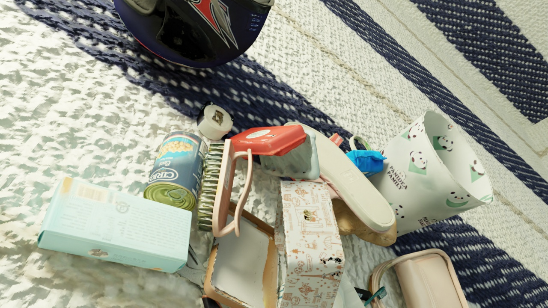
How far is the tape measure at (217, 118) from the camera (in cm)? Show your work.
Endpoints: (199, 111), (230, 130)
Actual size ≈ 6.9 cm
Size in the image = √((230 − 199)² + (130 − 111)²) = 36 px
Focal length ≈ 390 px
Distance from the camera = focal length × actual size / size in the image = 390 × 6.9 / 36 = 74.8 cm
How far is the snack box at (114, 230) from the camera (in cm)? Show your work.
Endpoints: (46, 211), (189, 238)
Actual size ≈ 18.5 cm
Size in the image = √((189 − 46)² + (238 − 211)²) = 146 px
Distance from the camera = focal length × actual size / size in the image = 390 × 18.5 / 146 = 49.4 cm
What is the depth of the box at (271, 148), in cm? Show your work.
Endpoints: (233, 150), (316, 150)
Actual size ≈ 14.4 cm
Size in the image = 316 − 233 = 83 px
Distance from the camera = focal length × actual size / size in the image = 390 × 14.4 / 83 = 67.7 cm
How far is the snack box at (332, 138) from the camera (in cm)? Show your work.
Endpoints: (340, 135), (295, 180)
Actual size ≈ 14.0 cm
Size in the image = √((340 − 295)² + (180 − 135)²) = 64 px
Distance from the camera = focal length × actual size / size in the image = 390 × 14.0 / 64 = 85.3 cm
